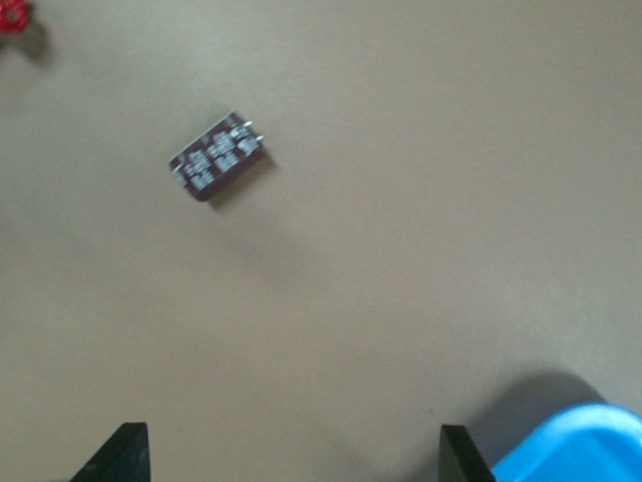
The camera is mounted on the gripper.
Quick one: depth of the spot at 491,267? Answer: 28.2 centimeters
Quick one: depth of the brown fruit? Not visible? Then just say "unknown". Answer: unknown
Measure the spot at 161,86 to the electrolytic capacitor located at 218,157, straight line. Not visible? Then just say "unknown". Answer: 6.9 centimeters
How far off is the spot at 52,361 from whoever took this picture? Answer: 30.5 centimeters
